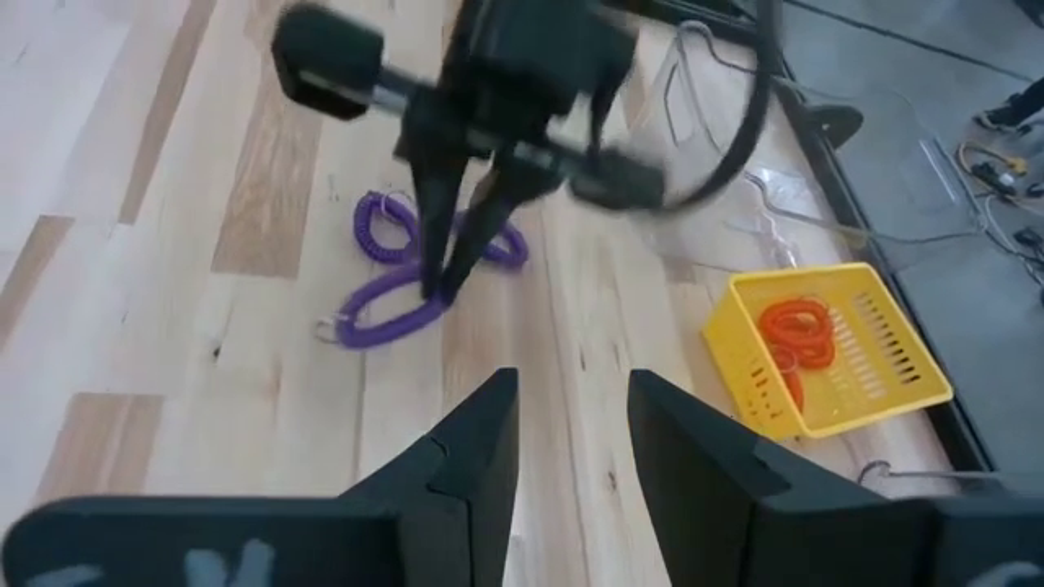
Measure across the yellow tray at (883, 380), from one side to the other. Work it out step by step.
Actual size ~ 12.0 cm
Edges: (799, 269), (848, 428)
Size in pixels = sqrt((848 - 799)**2 + (428 - 269)**2) = 166 px
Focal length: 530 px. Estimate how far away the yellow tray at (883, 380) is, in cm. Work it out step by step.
Depth = focal length * actual size / size in pixels = 530 * 12.0 / 166 = 38.3 cm
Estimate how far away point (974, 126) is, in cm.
296.1
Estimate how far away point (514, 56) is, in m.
0.192
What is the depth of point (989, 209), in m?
2.515
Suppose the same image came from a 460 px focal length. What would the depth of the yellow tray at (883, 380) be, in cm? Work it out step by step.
Depth = focal length * actual size / size in pixels = 460 * 12.0 / 166 = 33.3 cm
